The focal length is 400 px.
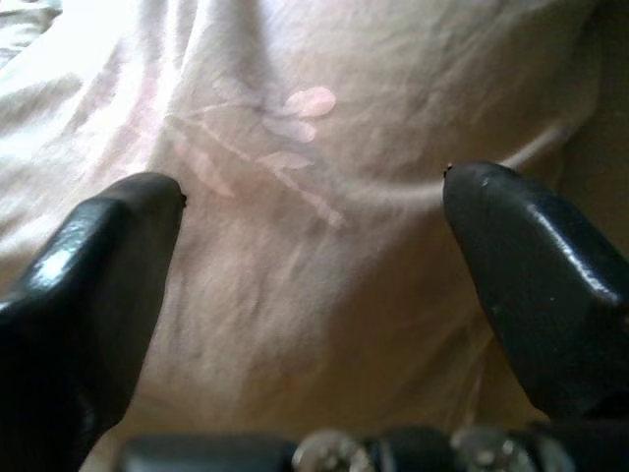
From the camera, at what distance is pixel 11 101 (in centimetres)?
23.2

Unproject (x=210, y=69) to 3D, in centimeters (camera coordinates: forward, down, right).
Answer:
(15.6, -6.4, -4.2)

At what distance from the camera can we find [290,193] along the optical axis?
5.16 inches

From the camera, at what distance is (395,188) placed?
0.442 feet

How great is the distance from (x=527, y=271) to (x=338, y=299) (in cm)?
6.4

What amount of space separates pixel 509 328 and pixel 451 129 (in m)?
0.096

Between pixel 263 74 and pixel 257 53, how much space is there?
0.052 feet

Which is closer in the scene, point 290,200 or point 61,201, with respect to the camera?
point 290,200

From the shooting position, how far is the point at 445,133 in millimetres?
148

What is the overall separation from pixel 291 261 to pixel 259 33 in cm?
11.7

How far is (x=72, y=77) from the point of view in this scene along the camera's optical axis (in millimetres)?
229

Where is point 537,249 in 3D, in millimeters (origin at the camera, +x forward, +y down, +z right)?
(65, 3, 37)

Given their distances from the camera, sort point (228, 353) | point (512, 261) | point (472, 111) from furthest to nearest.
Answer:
point (472, 111)
point (228, 353)
point (512, 261)

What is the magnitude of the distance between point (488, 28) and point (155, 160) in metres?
0.146

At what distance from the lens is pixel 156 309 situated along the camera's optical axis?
0.088 m

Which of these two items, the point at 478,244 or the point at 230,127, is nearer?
the point at 478,244

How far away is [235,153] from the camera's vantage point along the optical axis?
0.136m

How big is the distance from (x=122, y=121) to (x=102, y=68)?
0.058 meters

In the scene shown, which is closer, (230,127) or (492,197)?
(492,197)

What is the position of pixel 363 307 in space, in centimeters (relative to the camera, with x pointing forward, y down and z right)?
(12.6, 2.4, 1.5)

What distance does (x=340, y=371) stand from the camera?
127 mm

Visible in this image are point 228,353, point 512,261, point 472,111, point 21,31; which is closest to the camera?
point 512,261

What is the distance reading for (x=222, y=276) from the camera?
0.126m
